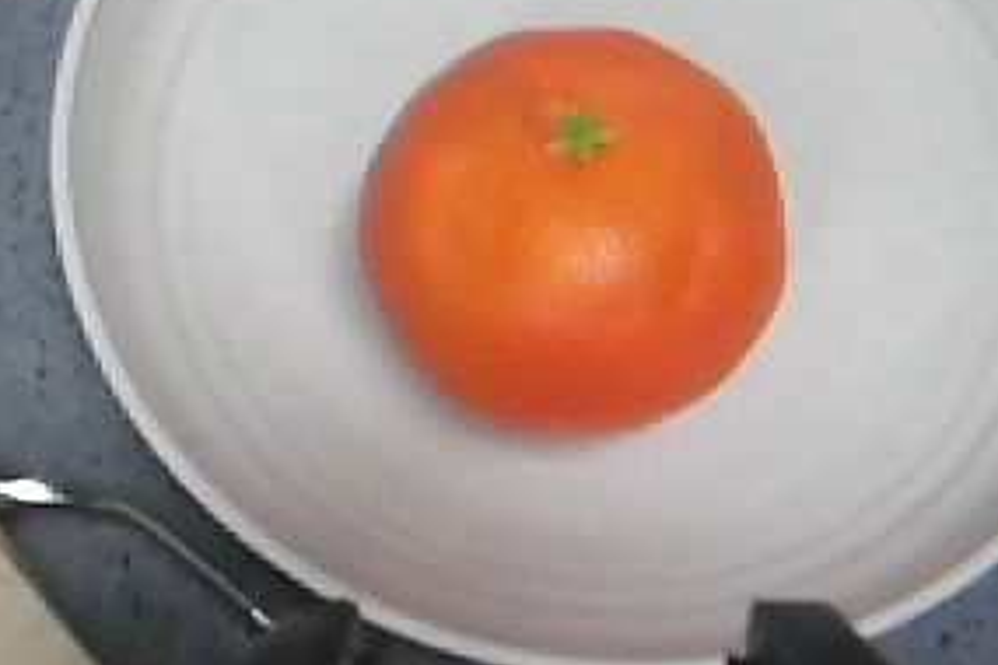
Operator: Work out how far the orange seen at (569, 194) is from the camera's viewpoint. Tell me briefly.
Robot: The distance from the camera to the orange seen at (569, 194) is 26.6 centimetres.
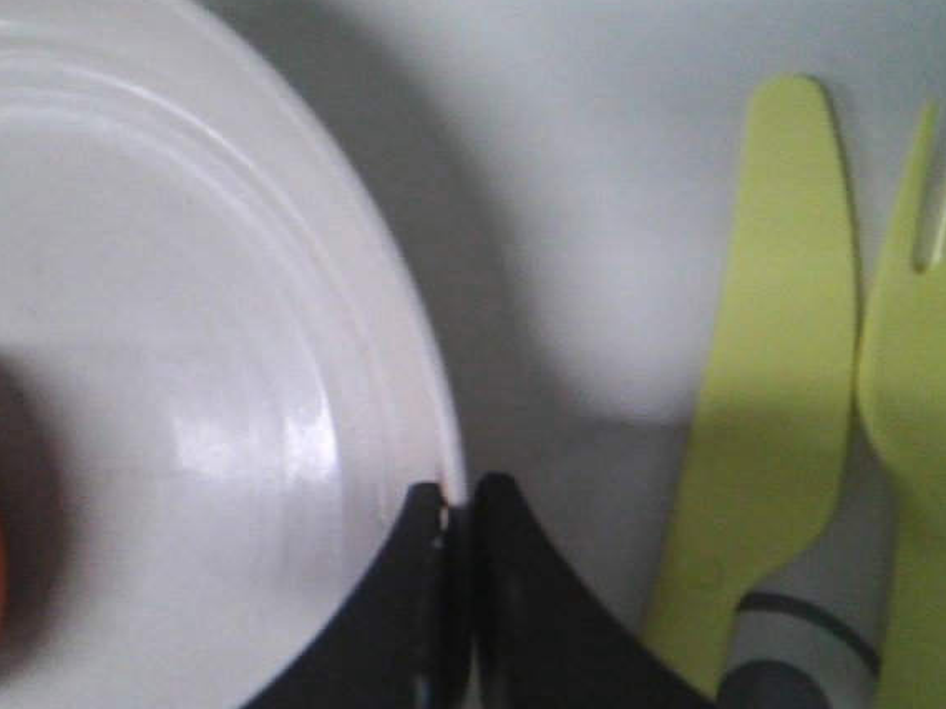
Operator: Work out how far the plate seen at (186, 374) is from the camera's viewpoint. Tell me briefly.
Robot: The distance from the camera to the plate seen at (186, 374) is 15.1 centimetres.
